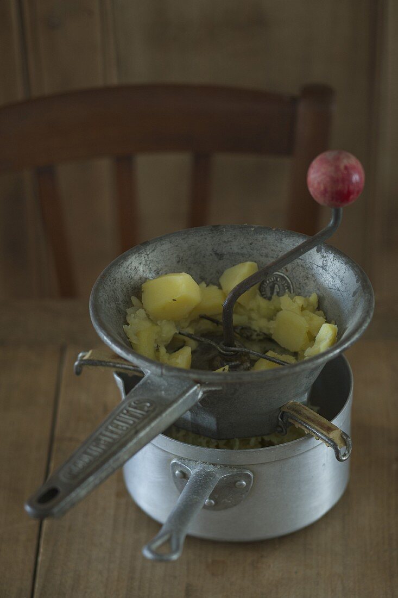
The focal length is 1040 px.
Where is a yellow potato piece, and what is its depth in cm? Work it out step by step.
Pixel: (170, 297)
Endpoints: (142, 303), (200, 290)
Size in pixels = sqrt((200 - 142)^2 + (303 - 290)^2) = 59 px
Actual size: about 4.5 cm
Depth = focal length * actual size / size in pixels = 1040 * 4.5 / 59 = 79.3 cm
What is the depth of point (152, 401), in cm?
68.0
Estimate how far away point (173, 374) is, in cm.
68.7
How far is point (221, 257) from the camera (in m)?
0.845
